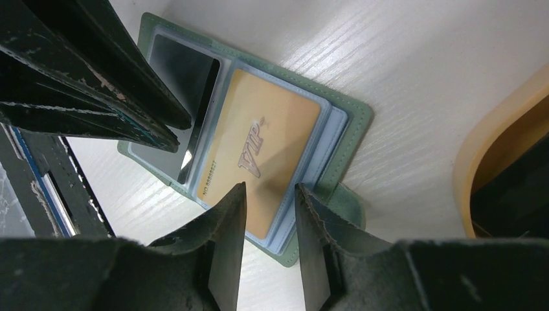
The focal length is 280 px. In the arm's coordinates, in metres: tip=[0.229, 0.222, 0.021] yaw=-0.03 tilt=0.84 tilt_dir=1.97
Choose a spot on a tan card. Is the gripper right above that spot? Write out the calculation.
Tan card: pixel (267, 118)
Where the gripper would land: (275, 185)
Gap right in the picture ≈ -0.005 m
Gap up in the picture ≈ 0.037 m
Picture right, in the arm's axes = (cos(yaw), sin(yaw)) = (cos(-0.03), sin(-0.03)) = (1.000, -0.030)
Picture up, in the arm's axes = (-sin(yaw), cos(yaw)) = (0.030, 1.000)
Move = gap right × picture right + gap up × picture up = -0.005 × (1.000, -0.030) + 0.037 × (0.030, 1.000) = (-0.004, 0.037) m
Goal = tip + move = (0.229, 0.222) + (-0.004, 0.037) = (0.225, 0.259) m
Length of the move = √((-0.004)² + 0.037²) = 0.037 m
Lined up (within 0.02 m)? 0.037 ≥ 0.02, so no
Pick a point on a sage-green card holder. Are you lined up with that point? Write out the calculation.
Sage-green card holder: pixel (344, 120)
Where the gripper would land: (275, 185)
Gap right in the picture ≈ 0.036 m
Gap up in the picture ≈ 0.036 m
Picture right, in the arm's axes = (cos(yaw), sin(yaw)) = (cos(-0.03), sin(-0.03)) = (1.000, -0.030)
Picture up, in the arm's axes = (-sin(yaw), cos(yaw)) = (0.030, 1.000)
Move = gap right × picture right + gap up × picture up = 0.036 × (1.000, -0.030) + 0.036 × (0.030, 1.000) = (0.037, 0.035) m
Goal = tip + move = (0.229, 0.222) + (0.037, 0.035) = (0.266, 0.257) m
Length of the move = √(0.037² + 0.035²) = 0.051 m
Lined up (within 0.02 m)? 0.051 ≥ 0.02, so no
